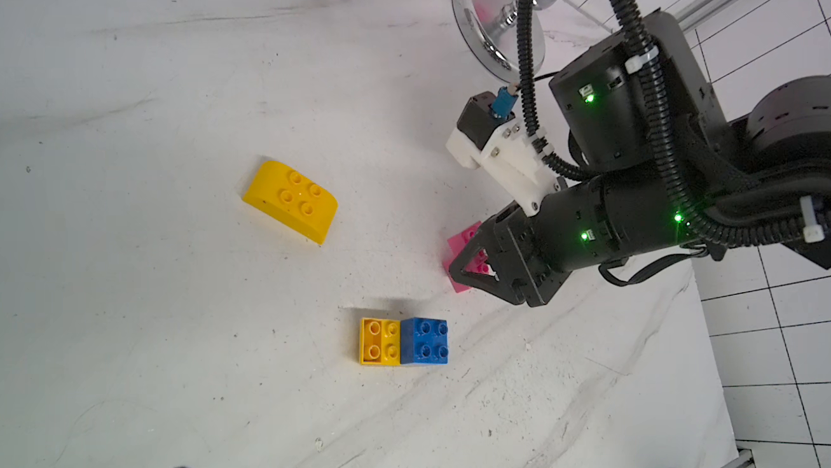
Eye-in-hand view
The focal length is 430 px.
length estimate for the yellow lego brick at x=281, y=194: 6.0 centimetres
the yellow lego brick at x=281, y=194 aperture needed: 3.5 centimetres
